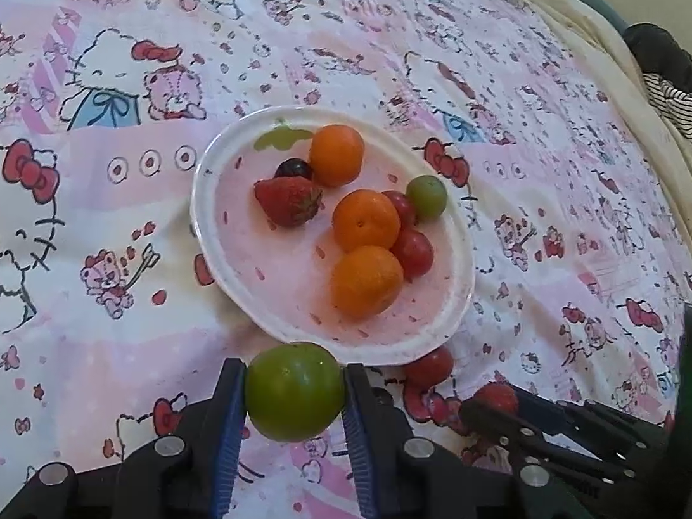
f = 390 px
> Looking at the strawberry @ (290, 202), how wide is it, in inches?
1.6 in
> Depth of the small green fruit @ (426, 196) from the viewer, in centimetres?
26.6 cm
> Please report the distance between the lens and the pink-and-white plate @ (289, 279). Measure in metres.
0.237 m
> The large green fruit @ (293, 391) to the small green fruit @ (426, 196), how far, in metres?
0.207 m
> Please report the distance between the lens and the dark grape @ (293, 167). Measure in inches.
10.2 in
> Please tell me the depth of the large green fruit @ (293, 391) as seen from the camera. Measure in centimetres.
10.6 cm
